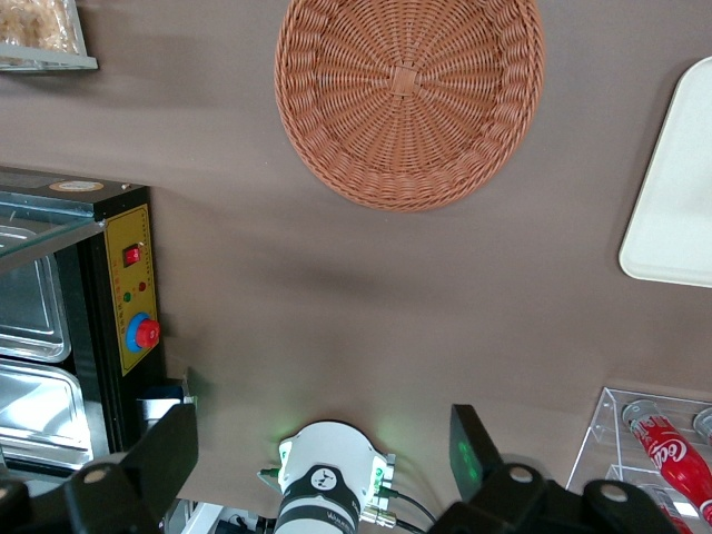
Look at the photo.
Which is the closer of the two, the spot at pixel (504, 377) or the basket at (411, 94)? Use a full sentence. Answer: In this photo, of the spot at pixel (504, 377) and the basket at (411, 94), the one closer to the camera is the basket at (411, 94).
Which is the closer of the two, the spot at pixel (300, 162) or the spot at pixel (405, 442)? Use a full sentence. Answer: In this photo, of the spot at pixel (300, 162) and the spot at pixel (405, 442), the one closer to the camera is the spot at pixel (300, 162).
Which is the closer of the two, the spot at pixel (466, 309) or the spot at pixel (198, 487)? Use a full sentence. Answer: In this photo, of the spot at pixel (466, 309) and the spot at pixel (198, 487), the one closer to the camera is the spot at pixel (466, 309).
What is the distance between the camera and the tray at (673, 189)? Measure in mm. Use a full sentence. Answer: In this image, the depth of the tray at (673, 189) is roughly 528 millimeters.
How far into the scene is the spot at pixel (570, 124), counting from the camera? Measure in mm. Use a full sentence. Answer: The camera is separated from the spot at pixel (570, 124) by 516 millimeters.
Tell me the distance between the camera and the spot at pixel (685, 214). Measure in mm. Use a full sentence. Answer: The distance between the lens and the spot at pixel (685, 214) is 537 millimeters.
